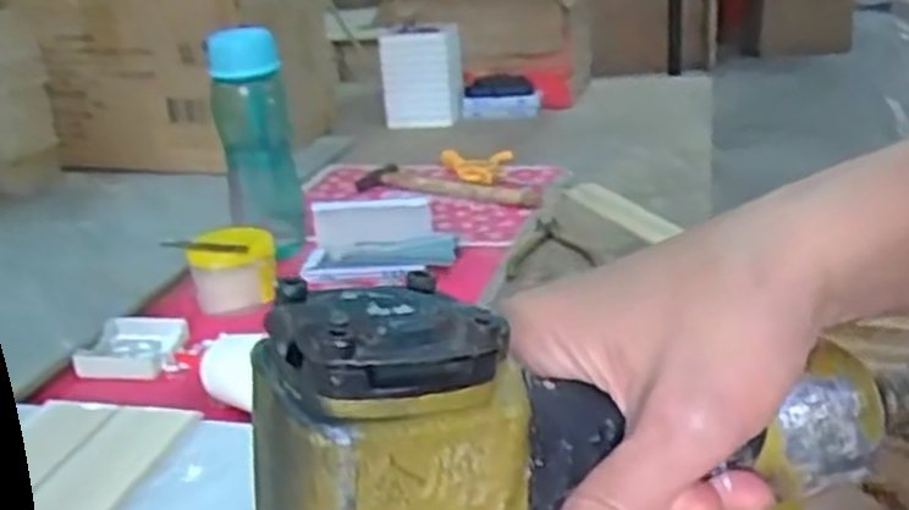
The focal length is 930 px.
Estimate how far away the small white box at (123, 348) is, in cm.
79.8
